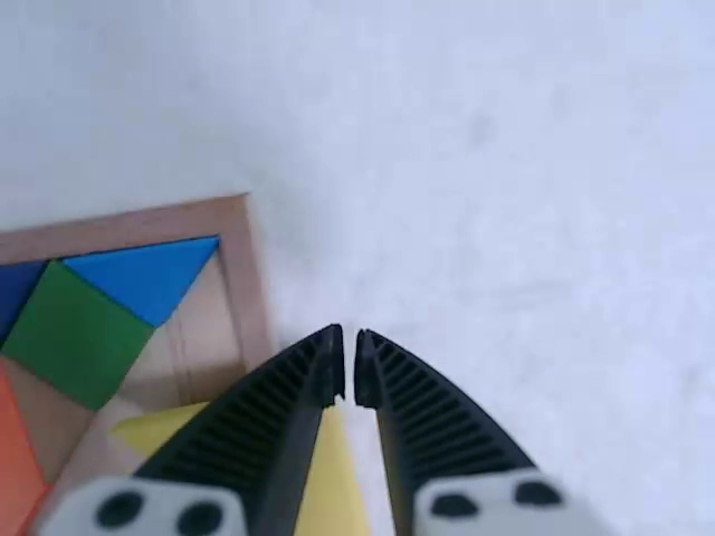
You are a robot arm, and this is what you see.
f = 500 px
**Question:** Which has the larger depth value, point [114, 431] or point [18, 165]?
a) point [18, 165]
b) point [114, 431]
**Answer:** b

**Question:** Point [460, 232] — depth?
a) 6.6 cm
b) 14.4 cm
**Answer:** b

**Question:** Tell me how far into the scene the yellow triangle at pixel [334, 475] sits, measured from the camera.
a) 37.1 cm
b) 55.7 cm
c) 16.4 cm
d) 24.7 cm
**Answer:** c

